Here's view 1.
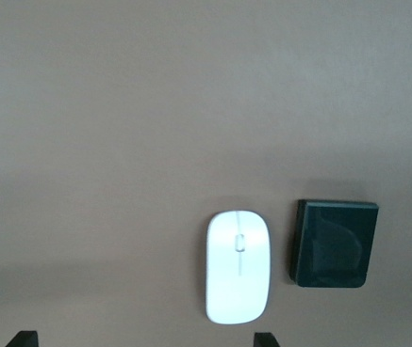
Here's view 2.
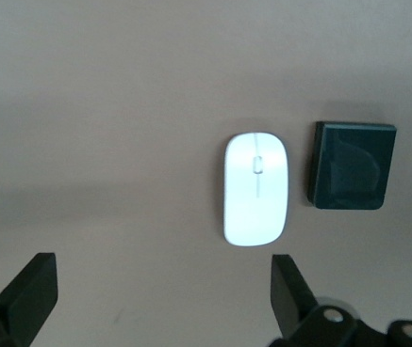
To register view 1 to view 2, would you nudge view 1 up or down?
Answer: up
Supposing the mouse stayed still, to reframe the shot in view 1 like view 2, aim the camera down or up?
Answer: down
